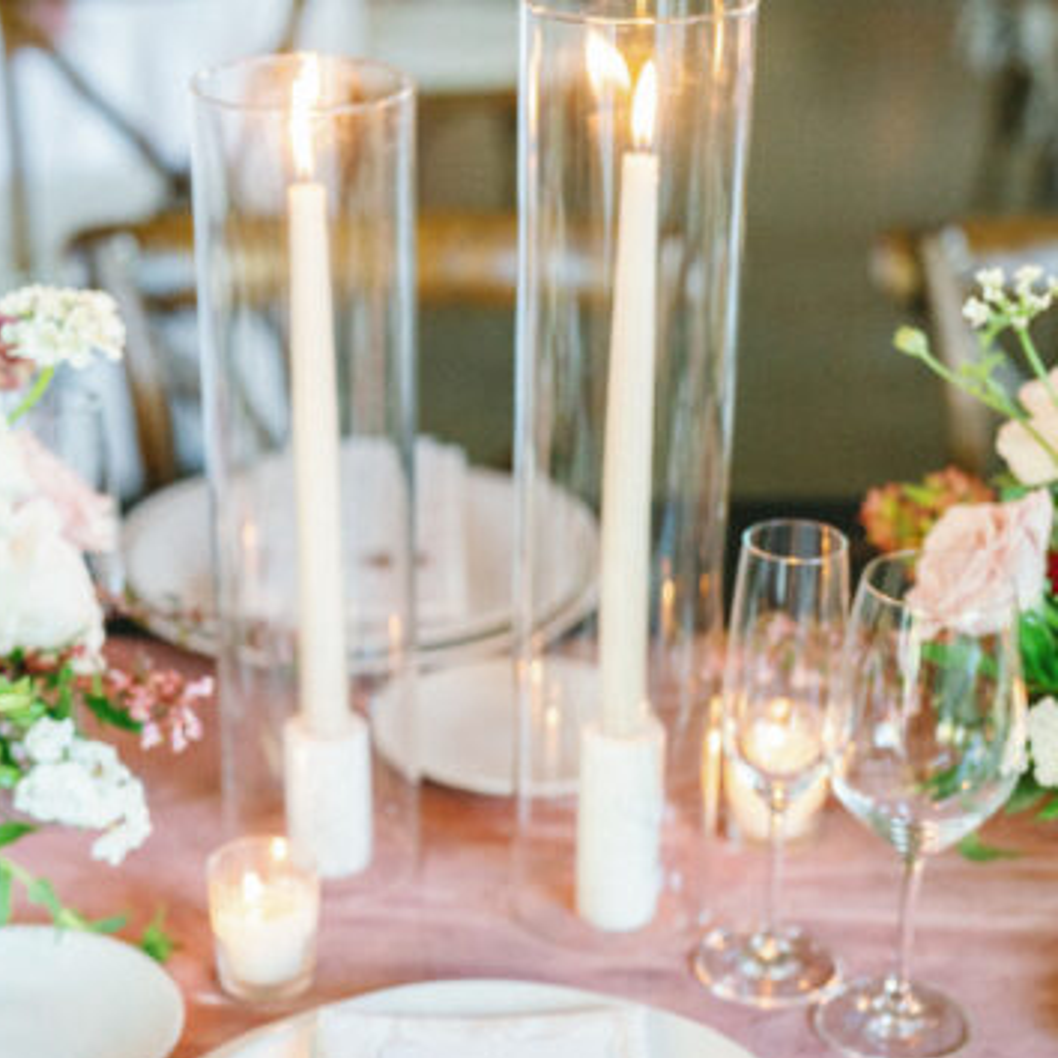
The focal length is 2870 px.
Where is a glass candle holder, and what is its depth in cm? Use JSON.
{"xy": [309, 449], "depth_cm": 137.7}
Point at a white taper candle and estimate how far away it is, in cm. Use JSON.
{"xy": [629, 449], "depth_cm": 132.9}
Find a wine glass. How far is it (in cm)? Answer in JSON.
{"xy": [919, 781], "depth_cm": 125.7}
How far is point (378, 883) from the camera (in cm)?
143.8
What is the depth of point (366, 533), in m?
1.482
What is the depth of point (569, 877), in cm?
143.7
